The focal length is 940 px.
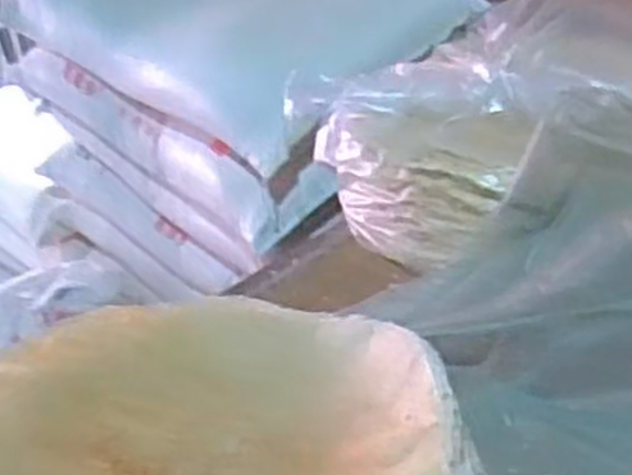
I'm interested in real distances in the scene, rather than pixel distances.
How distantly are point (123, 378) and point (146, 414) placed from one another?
3.9 cm

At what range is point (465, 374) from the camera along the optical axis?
80.7 cm

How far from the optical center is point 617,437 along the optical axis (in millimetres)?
711

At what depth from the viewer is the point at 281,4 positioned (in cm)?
145.1

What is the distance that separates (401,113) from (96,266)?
993mm

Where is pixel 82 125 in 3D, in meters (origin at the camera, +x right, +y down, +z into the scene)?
(-0.414, -0.200, 1.725)

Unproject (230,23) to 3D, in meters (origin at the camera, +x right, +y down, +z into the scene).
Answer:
(-0.124, -0.311, 1.395)

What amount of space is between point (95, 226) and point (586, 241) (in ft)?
4.186

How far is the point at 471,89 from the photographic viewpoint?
0.967m

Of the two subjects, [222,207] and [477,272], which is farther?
[222,207]

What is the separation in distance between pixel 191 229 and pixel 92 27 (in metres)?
0.372

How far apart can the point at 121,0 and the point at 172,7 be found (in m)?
0.116

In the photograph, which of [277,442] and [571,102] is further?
[571,102]

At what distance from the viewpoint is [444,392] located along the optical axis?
0.545m

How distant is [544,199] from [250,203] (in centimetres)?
59.5

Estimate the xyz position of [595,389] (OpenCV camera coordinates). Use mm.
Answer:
(228, 124, 756)

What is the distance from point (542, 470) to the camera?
2.236 feet

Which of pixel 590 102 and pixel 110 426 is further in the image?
pixel 590 102

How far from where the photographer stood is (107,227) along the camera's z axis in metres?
1.821

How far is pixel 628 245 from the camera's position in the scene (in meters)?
0.735

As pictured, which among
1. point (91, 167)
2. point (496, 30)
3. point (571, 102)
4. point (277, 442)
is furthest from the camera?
point (91, 167)

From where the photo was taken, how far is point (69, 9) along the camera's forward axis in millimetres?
1672

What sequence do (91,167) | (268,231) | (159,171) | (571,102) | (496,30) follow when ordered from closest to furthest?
(571,102), (496,30), (268,231), (159,171), (91,167)
